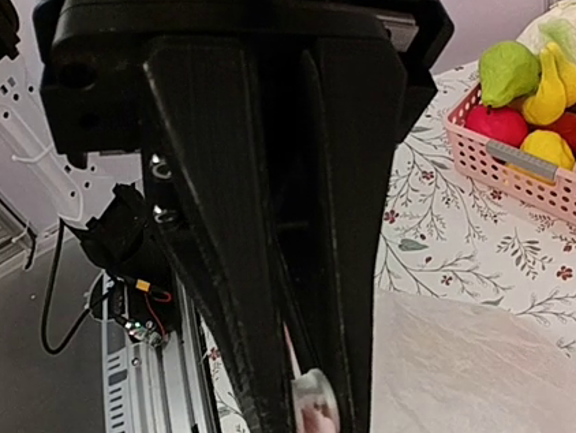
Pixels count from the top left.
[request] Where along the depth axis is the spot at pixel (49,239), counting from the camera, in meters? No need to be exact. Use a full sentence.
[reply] Along the camera's viewing axis, the spot at pixel (49,239) is 0.74 meters out.
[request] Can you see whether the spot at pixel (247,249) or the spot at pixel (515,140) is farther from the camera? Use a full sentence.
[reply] Of the two, the spot at pixel (247,249) and the spot at pixel (515,140), the farther is the spot at pixel (515,140).
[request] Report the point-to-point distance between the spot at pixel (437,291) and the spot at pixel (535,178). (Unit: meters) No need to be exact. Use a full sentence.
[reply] The straight-line distance between the spot at pixel (437,291) and the spot at pixel (535,178) is 0.16 meters.
